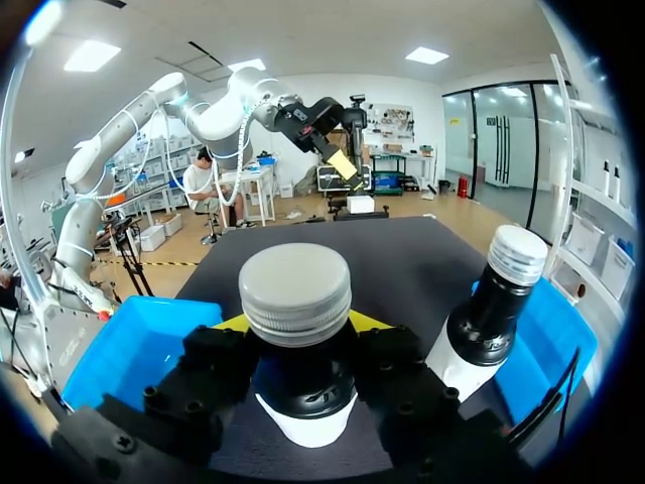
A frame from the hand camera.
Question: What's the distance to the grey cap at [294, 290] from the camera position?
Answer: ~0.074 meters

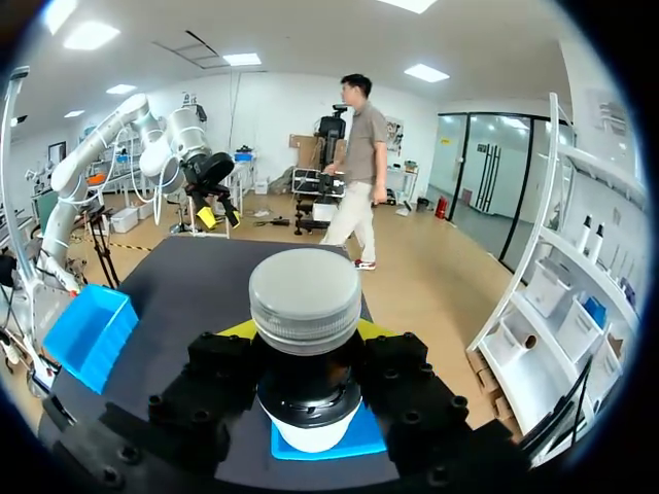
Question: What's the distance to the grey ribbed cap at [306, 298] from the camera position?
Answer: ~0.070 meters

